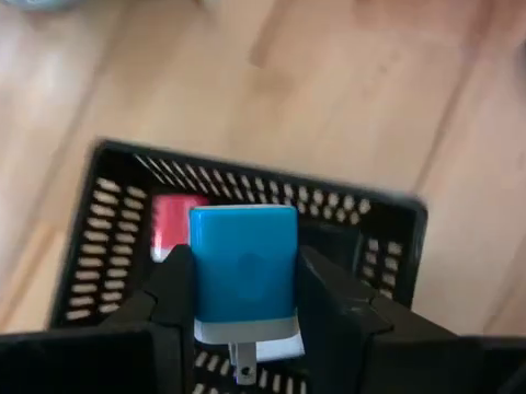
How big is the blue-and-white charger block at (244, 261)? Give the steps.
Actual size ≈ 3.6 cm
Opposite edges: (243, 206), (246, 342)
Apparent size = sqrt((246 - 243)^2 + (342 - 206)^2) = 136 px
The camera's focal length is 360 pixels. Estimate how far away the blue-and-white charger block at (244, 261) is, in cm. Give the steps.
Depth = focal length * actual size / apparent size = 360 * 3.6 / 136 = 9.5 cm
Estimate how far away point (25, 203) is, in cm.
23.8
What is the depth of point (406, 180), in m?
0.19
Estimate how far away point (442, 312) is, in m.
0.18
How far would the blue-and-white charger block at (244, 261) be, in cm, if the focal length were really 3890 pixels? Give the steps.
Depth = focal length * actual size / apparent size = 3890 * 3.6 / 136 = 103.0 cm
